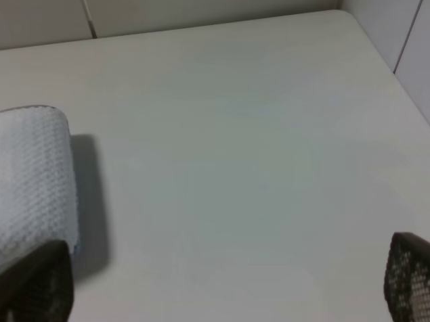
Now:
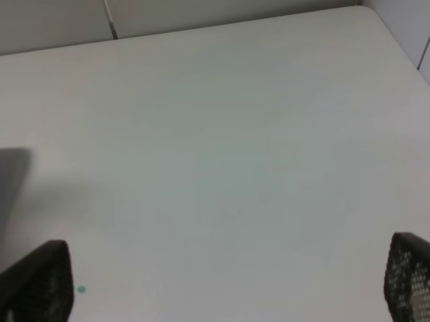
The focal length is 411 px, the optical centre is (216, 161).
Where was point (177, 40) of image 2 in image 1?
[157, 40]
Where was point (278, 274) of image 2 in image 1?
[256, 274]
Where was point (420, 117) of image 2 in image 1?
[396, 119]
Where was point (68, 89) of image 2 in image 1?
[46, 88]
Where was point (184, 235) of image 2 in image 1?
[163, 236]
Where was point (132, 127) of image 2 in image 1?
[111, 127]
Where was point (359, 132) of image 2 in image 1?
[337, 133]
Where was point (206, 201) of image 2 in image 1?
[185, 202]
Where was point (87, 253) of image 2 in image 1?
hidden
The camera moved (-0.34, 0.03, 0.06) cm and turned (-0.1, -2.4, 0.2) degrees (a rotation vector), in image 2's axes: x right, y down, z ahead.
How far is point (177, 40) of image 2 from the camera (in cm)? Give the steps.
In image 1: (157, 40)
Lens distortion: small
Corrected for the turn = (157, 40) rotated by (0.1, 2.4, -0.2) degrees = (174, 40)
Shift in x = 174 - 177 = -3 px, too small to triangulate
Depth ≈ 64.1 cm
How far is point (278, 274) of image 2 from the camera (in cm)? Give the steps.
In image 1: (256, 274)
Lens distortion: small
Corrected for the turn = (256, 274) rotated by (0.1, 2.4, -0.2) degrees = (274, 274)
Shift in x = 274 - 278 = -4 px, too small to triangulate
Depth ≈ 38.9 cm
